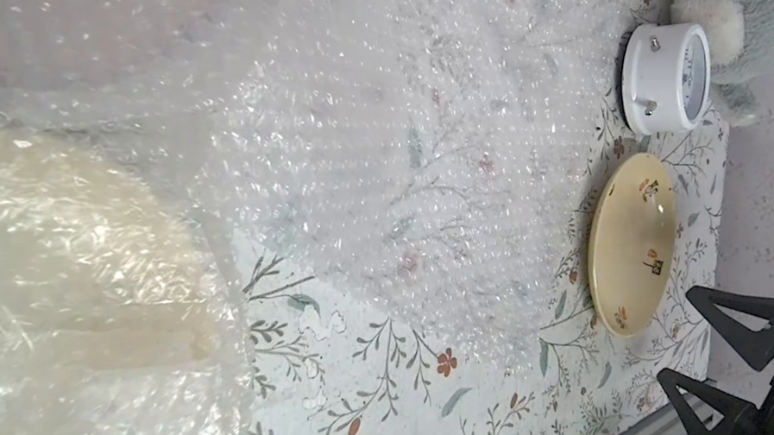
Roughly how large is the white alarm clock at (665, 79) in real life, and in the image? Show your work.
Real size: about 7.9 cm
Opposite edges: (665, 26), (665, 130)
Apparent size = 130 - 26 = 104 px
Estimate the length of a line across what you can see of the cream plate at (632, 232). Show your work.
Real size: about 14.8 cm
Opposite edges: (618, 335), (644, 153)
Apparent size = sqrt((644 - 618)^2 + (335 - 153)^2) = 184 px
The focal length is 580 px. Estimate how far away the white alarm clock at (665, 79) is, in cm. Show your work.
Depth = focal length * real size / apparent size = 580 * 7.9 / 104 = 44.1 cm
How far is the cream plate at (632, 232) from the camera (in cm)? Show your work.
Depth = focal length * real size / apparent size = 580 * 14.8 / 184 = 46.7 cm
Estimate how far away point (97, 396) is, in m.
0.192
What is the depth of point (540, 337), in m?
0.429
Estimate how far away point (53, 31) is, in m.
0.199
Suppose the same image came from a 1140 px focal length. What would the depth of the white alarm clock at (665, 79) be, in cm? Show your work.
Depth = focal length * real size / apparent size = 1140 * 7.9 / 104 = 86.6 cm
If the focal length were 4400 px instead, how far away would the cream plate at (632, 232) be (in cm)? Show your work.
Depth = focal length * real size / apparent size = 4400 * 14.8 / 184 = 353.9 cm
